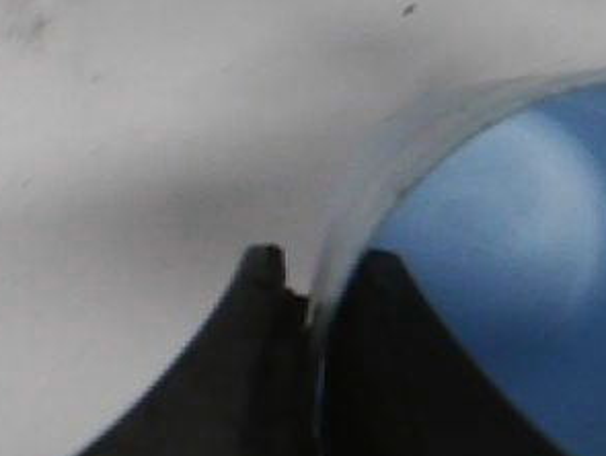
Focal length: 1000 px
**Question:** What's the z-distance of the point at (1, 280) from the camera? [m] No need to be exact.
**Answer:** 0.24 metres

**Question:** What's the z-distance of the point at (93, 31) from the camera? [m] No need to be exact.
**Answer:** 0.23 metres

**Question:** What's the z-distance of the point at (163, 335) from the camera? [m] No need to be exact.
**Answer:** 0.25 metres

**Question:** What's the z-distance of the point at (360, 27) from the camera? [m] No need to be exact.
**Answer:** 0.23 metres

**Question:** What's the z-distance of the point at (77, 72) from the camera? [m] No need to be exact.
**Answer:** 0.23 metres

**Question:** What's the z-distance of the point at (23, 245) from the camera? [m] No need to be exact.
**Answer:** 0.24 metres

